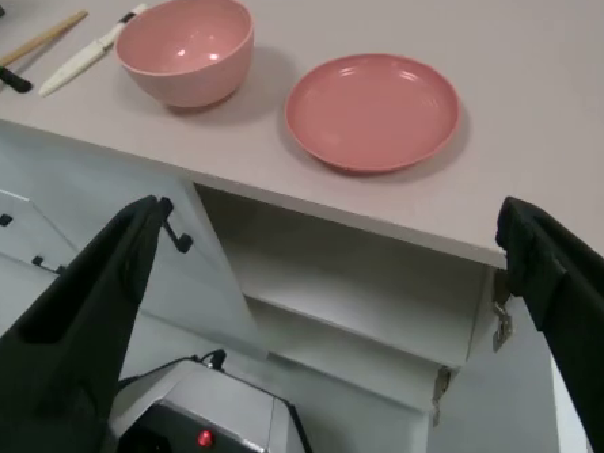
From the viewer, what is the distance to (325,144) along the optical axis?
17.00 inches

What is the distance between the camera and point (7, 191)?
0.81 m

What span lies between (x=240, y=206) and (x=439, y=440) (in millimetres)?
545

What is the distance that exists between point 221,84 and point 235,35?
90 mm

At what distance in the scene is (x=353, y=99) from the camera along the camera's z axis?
0.46 meters

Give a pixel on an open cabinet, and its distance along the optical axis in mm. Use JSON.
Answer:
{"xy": [331, 316], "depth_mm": 708}

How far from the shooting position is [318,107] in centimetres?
45.4

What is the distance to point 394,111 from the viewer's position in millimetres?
448

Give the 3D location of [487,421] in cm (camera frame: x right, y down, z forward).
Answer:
(20.0, 21.1, 47.7)

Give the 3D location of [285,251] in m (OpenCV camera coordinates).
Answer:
(-0.030, 0.045, 0.778)

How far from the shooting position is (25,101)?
0.52 metres

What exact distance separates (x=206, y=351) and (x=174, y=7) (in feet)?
2.78

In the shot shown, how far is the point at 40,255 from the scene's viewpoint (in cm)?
113.4

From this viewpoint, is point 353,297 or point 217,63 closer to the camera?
point 217,63

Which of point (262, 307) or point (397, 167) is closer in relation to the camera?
point (397, 167)

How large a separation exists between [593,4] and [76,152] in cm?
63.5

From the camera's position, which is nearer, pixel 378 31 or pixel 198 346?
pixel 378 31

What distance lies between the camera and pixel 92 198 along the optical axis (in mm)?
628
